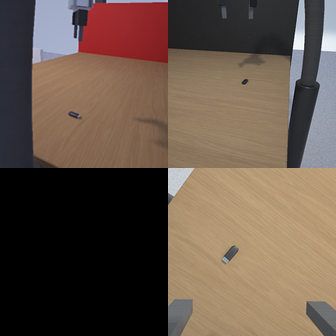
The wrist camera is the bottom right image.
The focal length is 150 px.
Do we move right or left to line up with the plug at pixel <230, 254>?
left

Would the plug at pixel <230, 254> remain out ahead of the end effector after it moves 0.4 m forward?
nope

